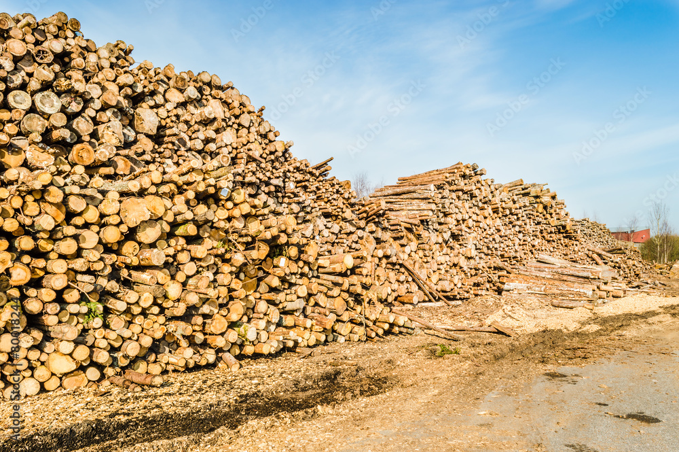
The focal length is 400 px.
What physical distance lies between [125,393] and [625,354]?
6.64m

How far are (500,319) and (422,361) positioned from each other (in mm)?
3317

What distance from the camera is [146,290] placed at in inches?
173

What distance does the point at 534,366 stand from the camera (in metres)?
5.39

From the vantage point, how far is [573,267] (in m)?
11.7

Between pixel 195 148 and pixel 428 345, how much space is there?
4.64 m

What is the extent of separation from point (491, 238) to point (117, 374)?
10.7 metres

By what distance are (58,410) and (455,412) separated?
3.62 metres

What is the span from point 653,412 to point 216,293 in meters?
4.65

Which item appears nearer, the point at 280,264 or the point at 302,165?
the point at 280,264

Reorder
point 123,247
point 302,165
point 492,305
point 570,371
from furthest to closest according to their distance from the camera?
1. point 492,305
2. point 302,165
3. point 570,371
4. point 123,247

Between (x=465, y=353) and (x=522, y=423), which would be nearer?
(x=522, y=423)

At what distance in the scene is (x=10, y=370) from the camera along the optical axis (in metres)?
3.71

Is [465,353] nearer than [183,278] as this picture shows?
No

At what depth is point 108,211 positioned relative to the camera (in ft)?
13.6

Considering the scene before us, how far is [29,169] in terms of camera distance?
435cm

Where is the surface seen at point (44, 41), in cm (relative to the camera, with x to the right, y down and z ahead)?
(-345, -216, 470)

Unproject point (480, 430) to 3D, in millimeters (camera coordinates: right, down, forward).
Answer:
(1200, 1741, 3424)

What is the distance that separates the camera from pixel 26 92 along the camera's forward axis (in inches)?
174

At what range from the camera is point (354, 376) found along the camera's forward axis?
4891 mm

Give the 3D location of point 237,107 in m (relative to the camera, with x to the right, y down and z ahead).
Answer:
(-1.62, -1.88, 6.40)

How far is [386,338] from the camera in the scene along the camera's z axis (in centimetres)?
673

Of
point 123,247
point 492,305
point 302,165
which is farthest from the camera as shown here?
point 492,305
